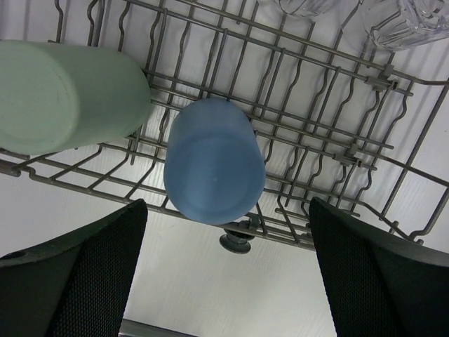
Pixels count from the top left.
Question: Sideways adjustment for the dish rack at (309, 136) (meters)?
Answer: Right: 0.089 meters.

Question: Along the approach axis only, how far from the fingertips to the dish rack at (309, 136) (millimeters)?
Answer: 134 millimeters.

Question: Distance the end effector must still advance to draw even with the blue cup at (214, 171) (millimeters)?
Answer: 20 millimeters.

